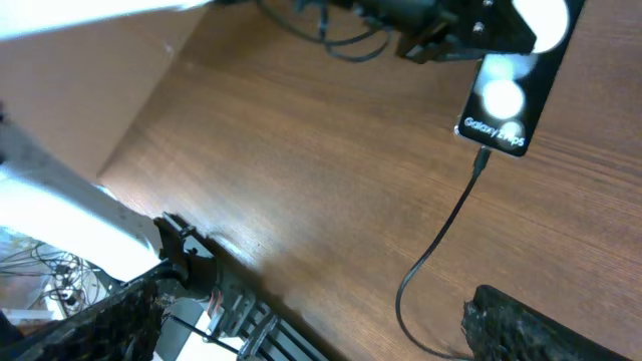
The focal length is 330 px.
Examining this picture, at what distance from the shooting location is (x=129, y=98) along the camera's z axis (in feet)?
2.783

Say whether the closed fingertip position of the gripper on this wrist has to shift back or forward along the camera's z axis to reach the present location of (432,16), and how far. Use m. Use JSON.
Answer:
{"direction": "forward", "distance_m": 0.150}

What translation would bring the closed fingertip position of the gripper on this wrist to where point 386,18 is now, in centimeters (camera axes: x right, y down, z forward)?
(5.4, -16.2, 16.2)

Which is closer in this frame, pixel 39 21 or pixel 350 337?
pixel 39 21

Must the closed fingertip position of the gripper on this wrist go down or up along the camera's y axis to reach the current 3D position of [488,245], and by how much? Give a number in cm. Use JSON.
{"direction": "down", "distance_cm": 4.0}

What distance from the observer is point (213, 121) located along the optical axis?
69.9 cm

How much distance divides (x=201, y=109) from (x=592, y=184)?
701 mm

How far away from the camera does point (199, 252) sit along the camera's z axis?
0.535m

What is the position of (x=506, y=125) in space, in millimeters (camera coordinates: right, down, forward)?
(166, -47, 285)

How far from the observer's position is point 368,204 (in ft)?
1.495

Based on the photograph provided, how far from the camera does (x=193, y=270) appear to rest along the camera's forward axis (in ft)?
1.479

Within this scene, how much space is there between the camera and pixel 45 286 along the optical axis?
226.1 cm

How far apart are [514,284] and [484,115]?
187 millimetres

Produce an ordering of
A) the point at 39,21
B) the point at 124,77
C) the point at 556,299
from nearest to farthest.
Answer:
the point at 39,21 < the point at 556,299 < the point at 124,77

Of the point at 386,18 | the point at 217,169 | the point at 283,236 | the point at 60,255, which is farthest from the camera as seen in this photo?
the point at 60,255

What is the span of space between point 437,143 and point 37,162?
0.432m

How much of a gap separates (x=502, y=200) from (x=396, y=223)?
0.126m

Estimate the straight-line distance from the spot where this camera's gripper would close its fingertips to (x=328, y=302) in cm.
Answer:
36.0

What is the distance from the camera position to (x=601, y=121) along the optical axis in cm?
36.2

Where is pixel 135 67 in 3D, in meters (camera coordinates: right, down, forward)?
(-0.470, -0.288, 0.833)

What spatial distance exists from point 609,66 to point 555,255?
0.773ft

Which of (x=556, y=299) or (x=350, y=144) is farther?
(x=350, y=144)

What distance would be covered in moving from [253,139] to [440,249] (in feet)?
1.268

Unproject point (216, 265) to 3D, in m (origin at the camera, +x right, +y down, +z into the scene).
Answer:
(-0.158, 0.133, 0.505)

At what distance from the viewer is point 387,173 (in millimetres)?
460

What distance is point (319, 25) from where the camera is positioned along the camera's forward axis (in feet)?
2.148
